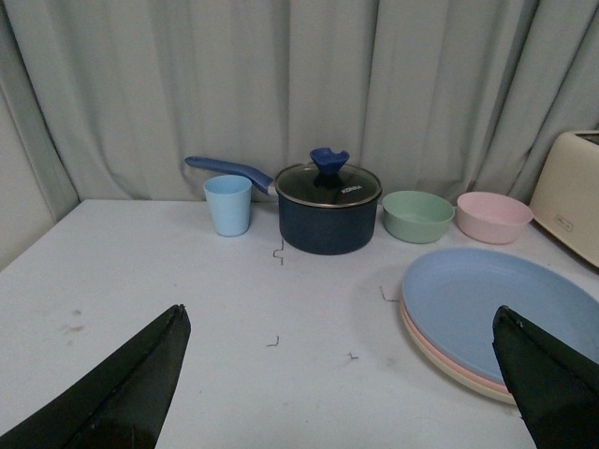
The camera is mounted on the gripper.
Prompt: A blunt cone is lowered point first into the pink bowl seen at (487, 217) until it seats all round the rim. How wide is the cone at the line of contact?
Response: 110 millimetres

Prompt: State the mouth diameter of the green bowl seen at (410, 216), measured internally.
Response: 111 millimetres

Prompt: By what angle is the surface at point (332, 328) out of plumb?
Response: 90°

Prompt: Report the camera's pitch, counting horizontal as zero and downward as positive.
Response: 30°

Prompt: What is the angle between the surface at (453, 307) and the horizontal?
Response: 4°

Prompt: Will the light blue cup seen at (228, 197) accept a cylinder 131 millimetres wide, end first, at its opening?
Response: no

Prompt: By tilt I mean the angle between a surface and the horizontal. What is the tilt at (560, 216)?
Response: 87°

